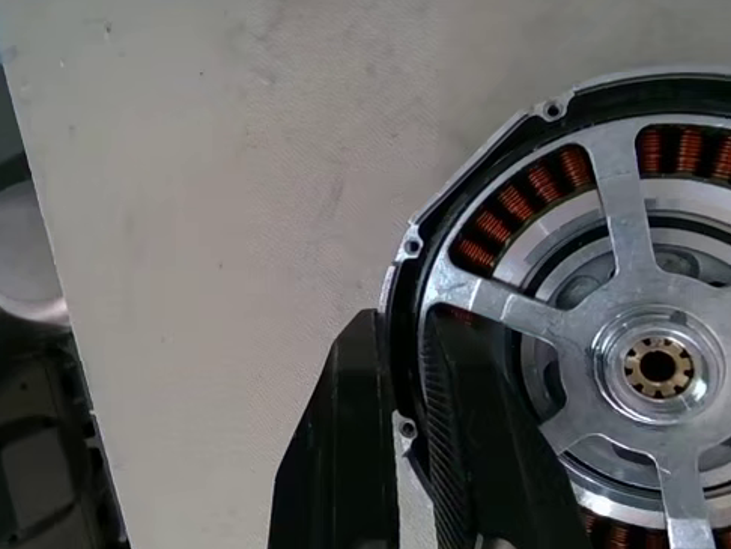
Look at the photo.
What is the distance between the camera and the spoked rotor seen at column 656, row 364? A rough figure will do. 9 cm
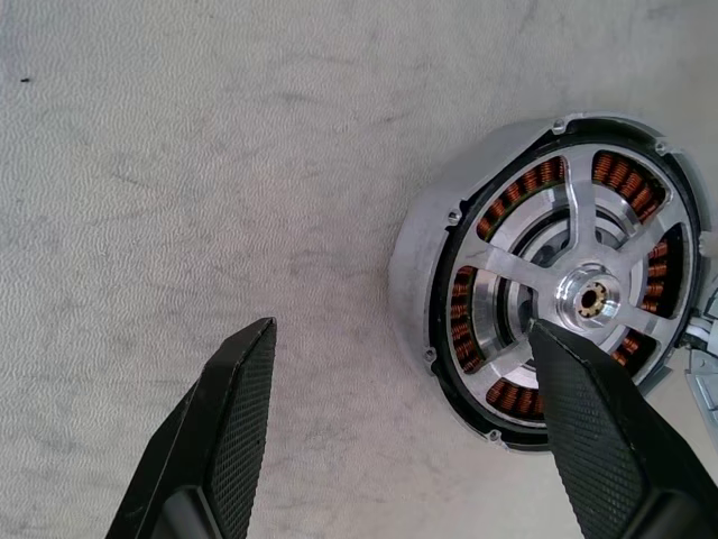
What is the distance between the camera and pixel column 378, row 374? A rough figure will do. 14 cm
